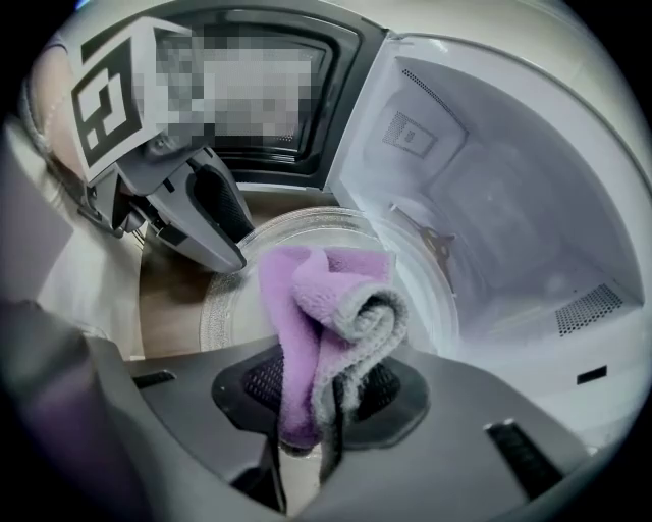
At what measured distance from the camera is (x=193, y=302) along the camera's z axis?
0.409 feet

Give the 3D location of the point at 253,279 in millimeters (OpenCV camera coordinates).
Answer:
(-77, 22, 151)

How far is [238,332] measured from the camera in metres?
0.126

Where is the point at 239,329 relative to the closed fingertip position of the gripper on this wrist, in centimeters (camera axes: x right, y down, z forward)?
(-7.5, 1.4, 2.1)

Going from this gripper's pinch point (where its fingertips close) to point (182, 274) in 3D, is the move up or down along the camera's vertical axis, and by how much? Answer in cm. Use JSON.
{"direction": "up", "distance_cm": 3.6}

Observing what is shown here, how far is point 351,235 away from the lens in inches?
7.15

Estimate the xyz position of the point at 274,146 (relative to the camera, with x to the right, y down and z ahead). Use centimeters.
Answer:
(-7.1, -15.4, 17.7)

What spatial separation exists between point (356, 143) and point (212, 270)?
0.236m

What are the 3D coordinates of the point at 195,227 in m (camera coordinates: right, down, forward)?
(-0.094, -0.022, 0.089)

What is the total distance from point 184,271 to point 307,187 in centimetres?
20.7

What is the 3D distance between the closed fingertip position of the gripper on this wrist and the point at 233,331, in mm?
84

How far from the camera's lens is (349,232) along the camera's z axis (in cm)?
18.2

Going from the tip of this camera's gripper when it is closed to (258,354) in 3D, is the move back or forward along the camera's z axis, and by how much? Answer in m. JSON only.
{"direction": "back", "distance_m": 0.041}

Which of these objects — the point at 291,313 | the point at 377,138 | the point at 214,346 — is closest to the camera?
the point at 291,313

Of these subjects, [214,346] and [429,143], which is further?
[429,143]

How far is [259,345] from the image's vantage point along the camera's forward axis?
0.247 ft

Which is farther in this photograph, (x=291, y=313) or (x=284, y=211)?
(x=284, y=211)

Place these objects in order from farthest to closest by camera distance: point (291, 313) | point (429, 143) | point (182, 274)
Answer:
1. point (429, 143)
2. point (182, 274)
3. point (291, 313)

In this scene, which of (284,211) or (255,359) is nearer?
(255,359)

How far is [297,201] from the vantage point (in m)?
0.233

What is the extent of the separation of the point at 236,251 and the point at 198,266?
67 millimetres

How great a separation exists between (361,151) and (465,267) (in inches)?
10.58

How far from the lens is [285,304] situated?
8.7cm

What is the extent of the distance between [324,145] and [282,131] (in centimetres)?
5.8

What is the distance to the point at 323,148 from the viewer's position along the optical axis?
0.183 m

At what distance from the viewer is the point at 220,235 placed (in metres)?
0.111
